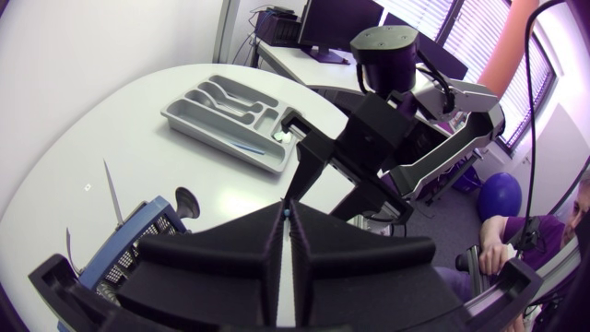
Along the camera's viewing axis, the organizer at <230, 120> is 53 centimeters out.
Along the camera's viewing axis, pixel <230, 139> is 55 centimeters out.
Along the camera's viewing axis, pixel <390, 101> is 16 centimeters out.
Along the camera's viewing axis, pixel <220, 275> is 4 centimeters out.
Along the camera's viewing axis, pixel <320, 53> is 135 centimeters out.
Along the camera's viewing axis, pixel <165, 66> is 81 centimeters out.
